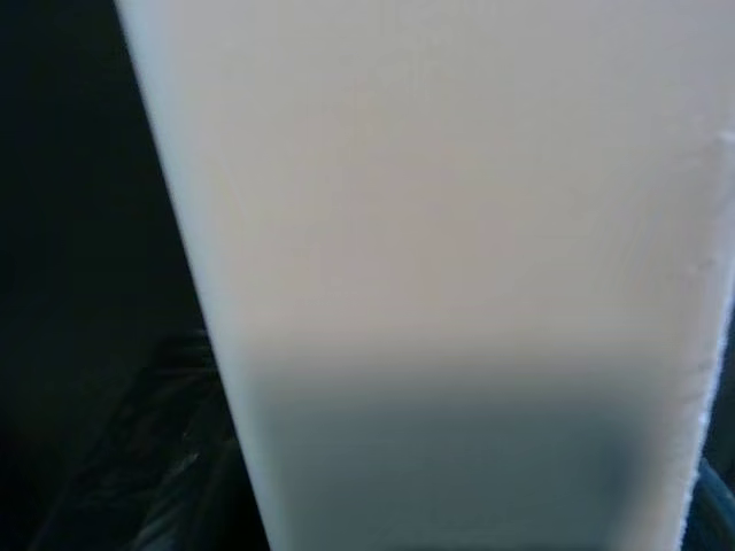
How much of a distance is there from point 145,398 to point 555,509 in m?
0.054

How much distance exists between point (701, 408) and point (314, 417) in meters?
0.045

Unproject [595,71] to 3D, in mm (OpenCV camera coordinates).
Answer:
(21, -19, 43)

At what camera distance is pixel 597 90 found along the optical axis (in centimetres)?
4.4

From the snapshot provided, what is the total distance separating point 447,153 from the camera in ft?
0.156

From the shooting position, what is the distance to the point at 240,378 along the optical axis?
5.4cm

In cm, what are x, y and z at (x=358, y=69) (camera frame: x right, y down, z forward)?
(-0.1, -2.0, 4.5)

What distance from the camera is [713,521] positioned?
0.054 metres

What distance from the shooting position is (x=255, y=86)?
0.153ft

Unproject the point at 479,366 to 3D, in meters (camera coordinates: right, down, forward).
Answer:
(0.012, 0.010, 0.054)

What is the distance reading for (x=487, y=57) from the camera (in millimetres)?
43

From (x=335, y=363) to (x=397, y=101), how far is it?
2.9cm

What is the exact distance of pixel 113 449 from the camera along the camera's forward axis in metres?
0.057

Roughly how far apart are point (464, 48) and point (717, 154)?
26 mm

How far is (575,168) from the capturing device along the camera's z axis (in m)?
0.047

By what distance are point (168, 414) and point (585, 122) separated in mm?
59

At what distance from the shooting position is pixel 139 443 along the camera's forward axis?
5.7cm
